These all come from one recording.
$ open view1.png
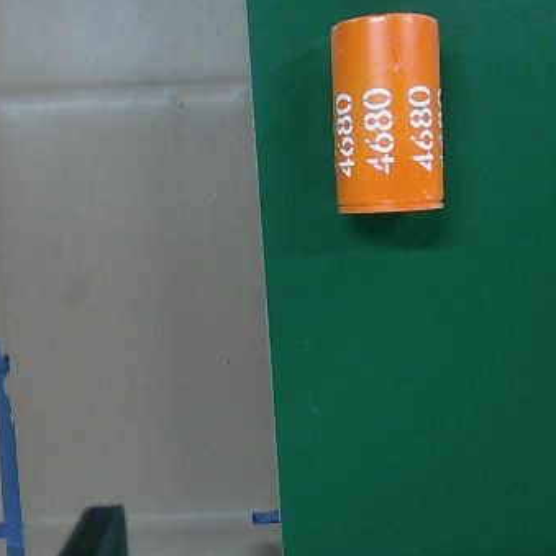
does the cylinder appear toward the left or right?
Right
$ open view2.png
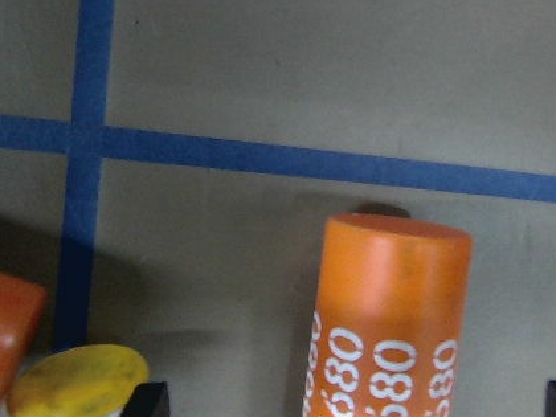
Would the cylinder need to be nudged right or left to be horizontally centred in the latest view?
Left
